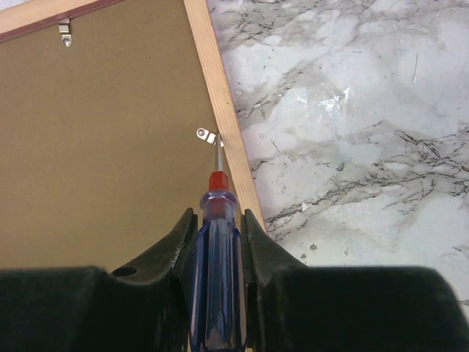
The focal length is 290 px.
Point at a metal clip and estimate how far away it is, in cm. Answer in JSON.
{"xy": [64, 25], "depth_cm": 22.3}
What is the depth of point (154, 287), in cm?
4.8
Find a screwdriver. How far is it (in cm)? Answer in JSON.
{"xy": [218, 308], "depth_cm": 9.3}
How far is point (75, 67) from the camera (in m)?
0.227
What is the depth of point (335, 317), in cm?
3.0
